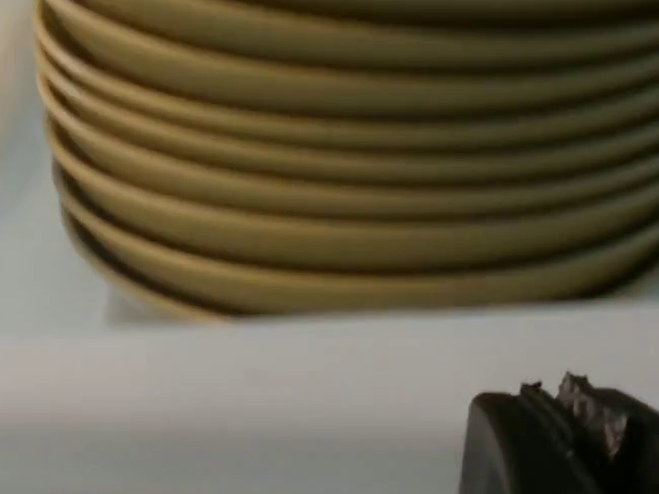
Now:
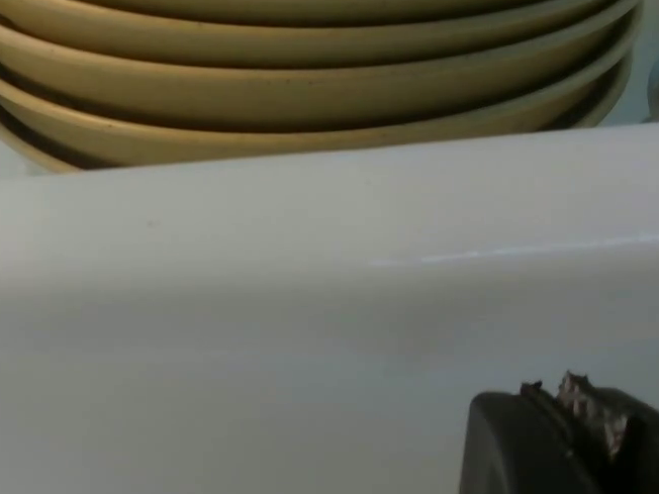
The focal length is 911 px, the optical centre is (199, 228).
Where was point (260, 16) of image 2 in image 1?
[345, 179]
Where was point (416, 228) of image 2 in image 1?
hidden
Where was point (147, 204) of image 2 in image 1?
[251, 365]
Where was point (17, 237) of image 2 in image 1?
[136, 392]
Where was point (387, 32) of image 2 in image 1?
[463, 196]
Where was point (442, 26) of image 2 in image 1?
[515, 191]
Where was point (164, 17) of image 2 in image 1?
[256, 177]
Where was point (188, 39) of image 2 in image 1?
[278, 198]
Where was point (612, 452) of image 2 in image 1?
on the gripper
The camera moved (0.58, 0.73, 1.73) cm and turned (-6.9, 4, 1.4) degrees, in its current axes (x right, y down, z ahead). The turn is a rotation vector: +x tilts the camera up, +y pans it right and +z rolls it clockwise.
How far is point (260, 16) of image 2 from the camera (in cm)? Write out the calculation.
Match in image 1: (345, 179)
Lens distortion: small
Corrected for the turn = (345, 179) rotated by (6.9, -4, -1.4) degrees = (279, 66)
Disparity in y = 66 - 16 = 50 px
Pixels from centre = 66 - 228 = -162 px
Depth = (focal length * move down - pixels from centre * move ahead) / disparity = (911 * 0.73 - (-162) * 1.73) / 50 = (665.03 - (-280.26)) / 50 = 945.29 / 50 = 18.9 cm
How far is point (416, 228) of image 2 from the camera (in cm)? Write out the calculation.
Match in image 1: hidden, so can't triangulate
Depth ~ 12.1 cm
